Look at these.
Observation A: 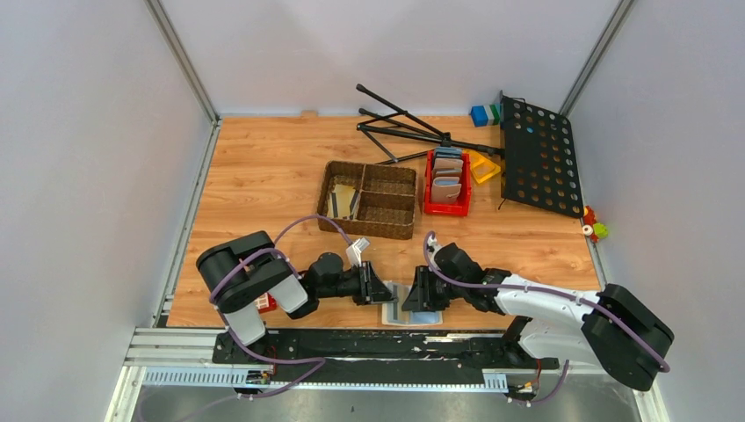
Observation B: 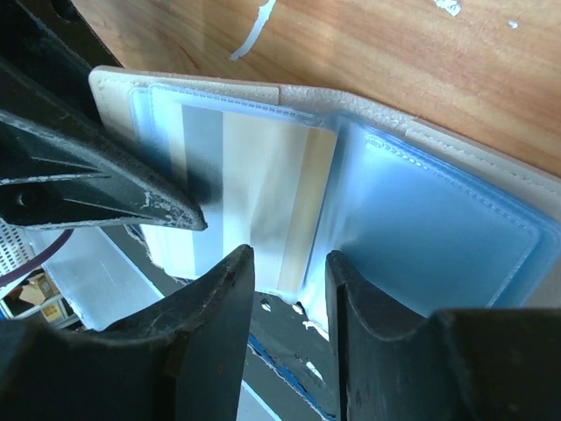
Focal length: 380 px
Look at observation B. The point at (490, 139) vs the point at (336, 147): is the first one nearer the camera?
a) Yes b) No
a) Yes
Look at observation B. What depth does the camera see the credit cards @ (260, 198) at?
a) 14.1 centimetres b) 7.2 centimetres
a) 14.1 centimetres
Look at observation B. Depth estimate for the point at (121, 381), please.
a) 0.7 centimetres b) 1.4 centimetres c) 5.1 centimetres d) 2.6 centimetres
c) 5.1 centimetres
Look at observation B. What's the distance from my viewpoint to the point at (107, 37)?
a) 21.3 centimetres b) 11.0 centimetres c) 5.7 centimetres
a) 21.3 centimetres
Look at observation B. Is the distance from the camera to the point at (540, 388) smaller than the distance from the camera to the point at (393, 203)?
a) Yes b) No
a) Yes
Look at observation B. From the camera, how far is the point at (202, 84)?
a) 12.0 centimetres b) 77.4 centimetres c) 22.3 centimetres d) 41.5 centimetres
a) 12.0 centimetres
